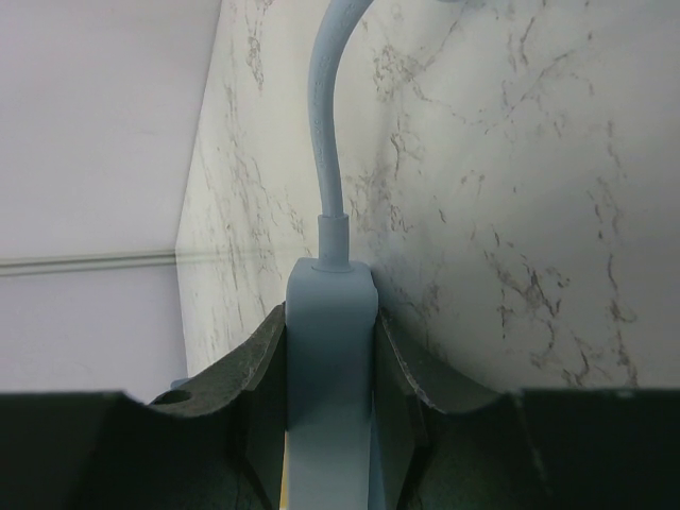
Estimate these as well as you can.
camera depth of the point at x=558, y=81 - 85 mm.
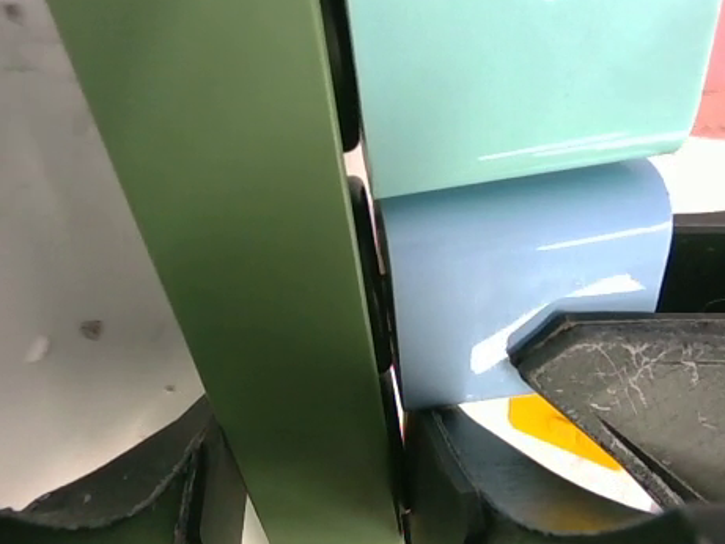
camera depth of the point at x=153, y=371 - 141 mm.
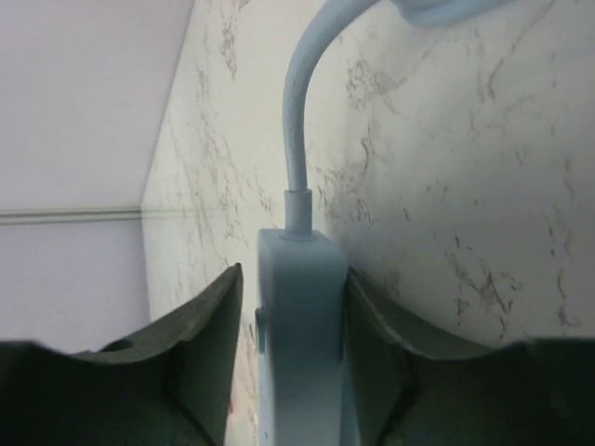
camera depth of the point at x=119, y=107 - 509 mm.
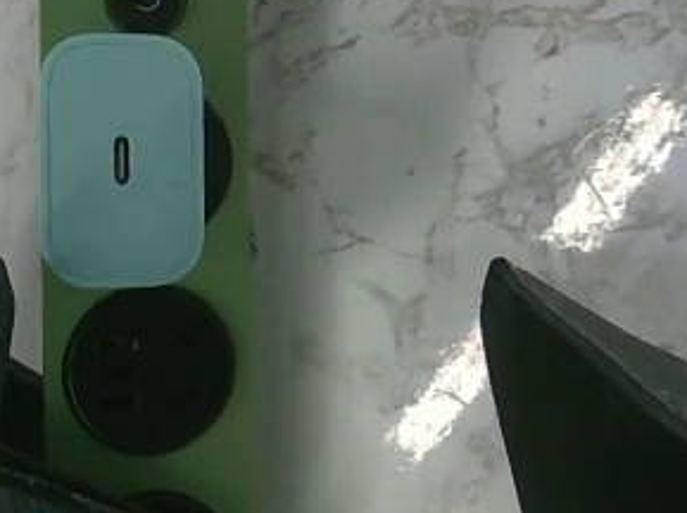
camera depth of the point at x=536, y=48 - 194 mm.
